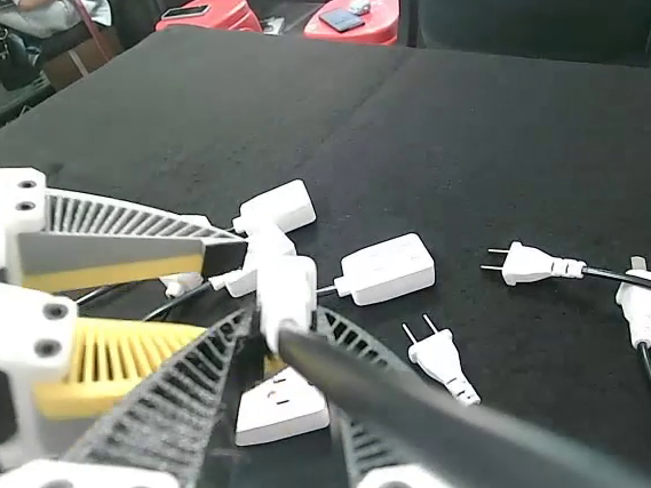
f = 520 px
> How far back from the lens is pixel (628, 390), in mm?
It's 234 mm away.
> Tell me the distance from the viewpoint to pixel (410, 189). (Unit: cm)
That's 34.7 cm.
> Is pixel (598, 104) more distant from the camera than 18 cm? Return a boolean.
true
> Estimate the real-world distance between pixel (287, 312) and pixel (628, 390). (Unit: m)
0.191 m
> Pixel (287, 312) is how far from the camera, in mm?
Its depth is about 113 mm.
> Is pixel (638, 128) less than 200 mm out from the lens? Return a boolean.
false
